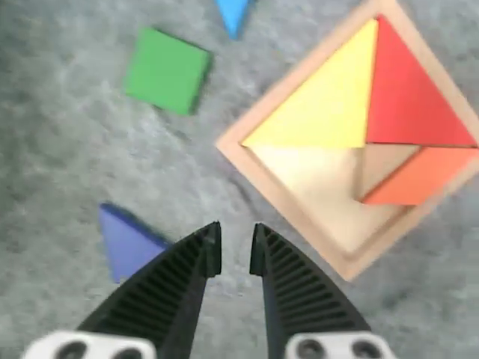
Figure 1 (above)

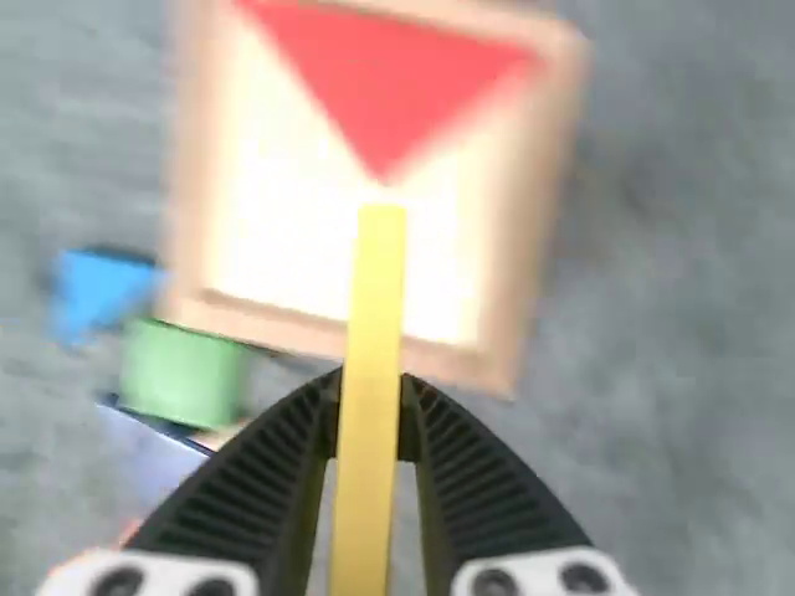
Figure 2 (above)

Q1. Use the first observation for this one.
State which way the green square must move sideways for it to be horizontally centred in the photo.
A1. Right.

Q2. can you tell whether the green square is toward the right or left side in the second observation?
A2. Left.

